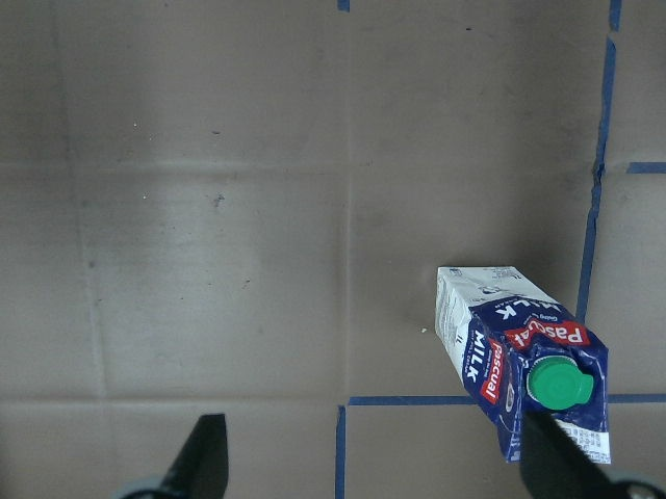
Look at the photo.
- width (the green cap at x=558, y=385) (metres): 0.04
